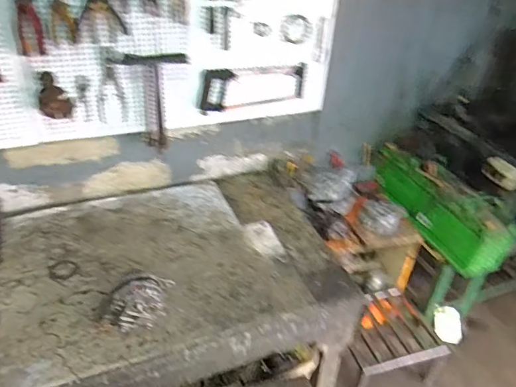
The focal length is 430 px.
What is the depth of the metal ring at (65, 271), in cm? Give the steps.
Edges: (47, 268), (79, 268)
Real span: about 9.3 cm
Span in the image = 79 - 47 = 32 px
Distance = focal length * real span / span in the image = 430 * 9.3 / 32 = 125.0 cm
